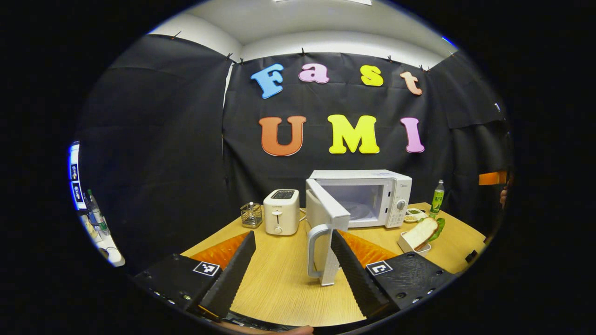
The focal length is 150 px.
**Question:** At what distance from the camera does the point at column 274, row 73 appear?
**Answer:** 87.2 cm

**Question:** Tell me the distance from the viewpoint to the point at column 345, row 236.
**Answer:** 12.9 cm

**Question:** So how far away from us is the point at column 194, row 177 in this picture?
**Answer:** 67.0 cm

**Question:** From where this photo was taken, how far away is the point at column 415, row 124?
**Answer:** 74.0 cm

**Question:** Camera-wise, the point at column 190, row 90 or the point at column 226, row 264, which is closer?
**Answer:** the point at column 226, row 264

